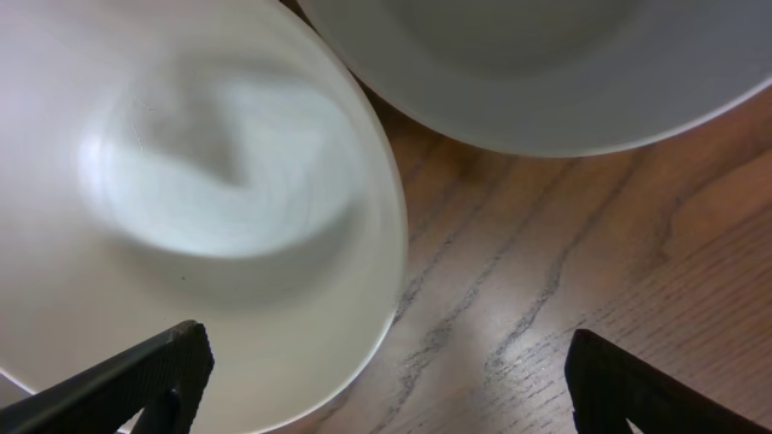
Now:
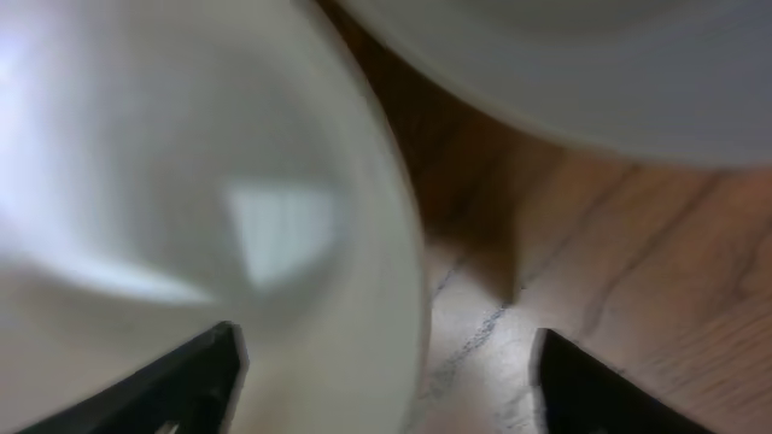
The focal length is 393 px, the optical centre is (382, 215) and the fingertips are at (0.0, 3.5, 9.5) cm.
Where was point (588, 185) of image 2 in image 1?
[537, 178]
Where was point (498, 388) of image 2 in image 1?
[485, 341]
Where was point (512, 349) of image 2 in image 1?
[493, 308]
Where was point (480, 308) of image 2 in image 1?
[466, 276]
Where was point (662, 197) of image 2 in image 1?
[594, 185]
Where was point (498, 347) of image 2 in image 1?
[482, 307]
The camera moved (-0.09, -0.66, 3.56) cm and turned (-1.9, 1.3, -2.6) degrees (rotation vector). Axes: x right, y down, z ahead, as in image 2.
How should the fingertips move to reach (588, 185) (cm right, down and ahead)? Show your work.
Same point in image 1: (537, 178)
Lens distortion: small
With the camera's turn undone = (537, 178) rotated by (1.9, -1.3, 2.6) degrees = (529, 172)
Shift in x = 529 − 588 = -59 px
Pixels from centre = 529 − 382 = 147 px
Depth = (focal length × move right − pixels from centre × move ahead) ÷ shift = (393 × (-0.09) − 147 × 3.56) ÷ (-59) = (-35.37 − 523.32) ÷ (-59) = -558.69 ÷ (-59) = 9.5 cm
Right of the camera = (x − centre x) × depth ÷ focal length = (588 − 382) × 9.5 ÷ 393 = 5.0 cm
Down from the camera = (y − centre y) × depth ÷ focal length = (185 − 215) × 9.5 ÷ 393 = -0.7 cm
From the fingertips = (right, down, depth) − fingertips = (5.0, -0.7, 9.5) − (0.0, 3.5, 9.5) = (5.0, -4.2, 0.0) cm
Would the fingertips close on that exact spot? no
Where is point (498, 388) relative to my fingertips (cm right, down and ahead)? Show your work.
Same point in image 1: (485, 341)
Lens distortion: small
With the camera's turn undone = (485, 341) rotated by (1.9, -1.3, 2.6) degrees = (469, 330)
Shift in y = 330 − 388 = -58 px
Pixels from centre = 330 − 215 = 115 px
Depth = (focal length × move down − pixels from centre × move ahead) ÷ shift = (393 × (-0.66) − 115 × 3.56) ÷ (-58) = (-259.38 − 409.4) ÷ (-58) = -668.78 ÷ (-58) = 11.5 cm
Right of the camera = (x − centre x) × depth ÷ focal length = (498 − 382) × 11.5 ÷ 393 = 3.4 cm
Down from the camera = (y − centre y) × depth ÷ focal length = (388 − 215) × 11.5 ÷ 393 = 5.1 cm
From the fingertips = (right, down, depth) − fingertips = (3.4, 5.1, 11.5) − (0.0, 3.5, 9.5) = (3.4, 1.6, 2.0) cm
Would the fingertips close on that exact spot? no
